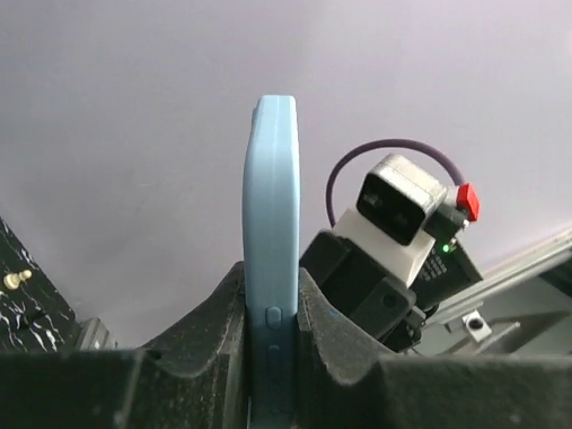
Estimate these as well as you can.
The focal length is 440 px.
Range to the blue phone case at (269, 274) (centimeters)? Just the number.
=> 10
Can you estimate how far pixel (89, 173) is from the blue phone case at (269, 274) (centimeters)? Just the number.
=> 65
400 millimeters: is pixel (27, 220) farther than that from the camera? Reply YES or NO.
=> YES
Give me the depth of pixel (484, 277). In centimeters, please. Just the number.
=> 89
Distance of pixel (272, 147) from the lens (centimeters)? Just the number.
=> 10
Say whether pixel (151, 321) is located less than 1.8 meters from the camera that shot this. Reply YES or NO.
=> YES
